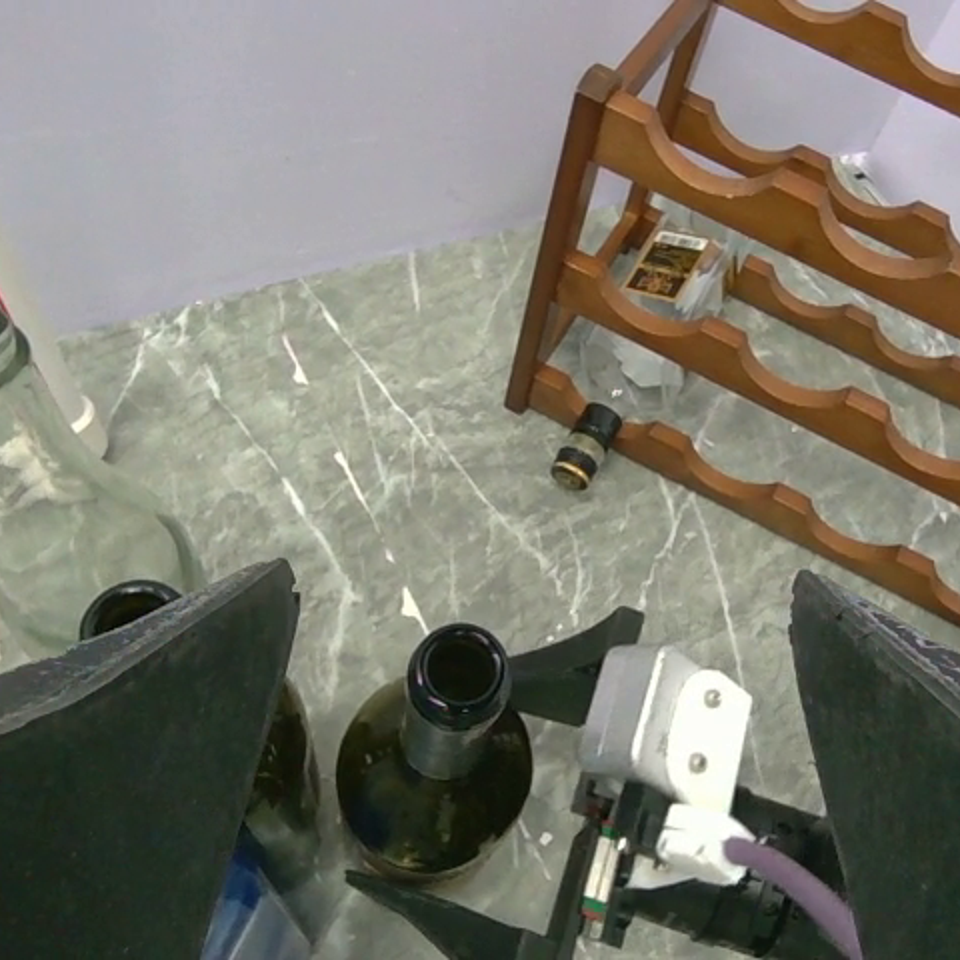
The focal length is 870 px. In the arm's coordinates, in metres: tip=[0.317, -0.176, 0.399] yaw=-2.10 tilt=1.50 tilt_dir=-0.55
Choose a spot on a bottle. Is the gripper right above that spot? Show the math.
Bottle: at (433, 755)
Where the gripper would land: (445, 841)
Gap right in the image ≈ -0.010 m
Gap up in the image ≈ 0.013 m
Image right, in the arm's axes = (cos(yaw), sin(yaw)) = (cos(-2.10), sin(-2.10)) = (-0.505, -0.863)
Image up, in the arm's axes = (-sin(yaw), cos(yaw)) = (0.863, -0.505)
Move = gap right × image right + gap up × image up = -0.010 × (-0.505, -0.863) + 0.013 × (0.863, -0.505) = (0.016, 0.002) m
Goal = tip + move = (0.317, -0.176) + (0.016, 0.002) = (0.333, -0.174) m
Length of the move = √(0.016² + 0.002²) = 0.016 m
Lined up (within 0.02 m)? 0.016 < 0.02, so yes
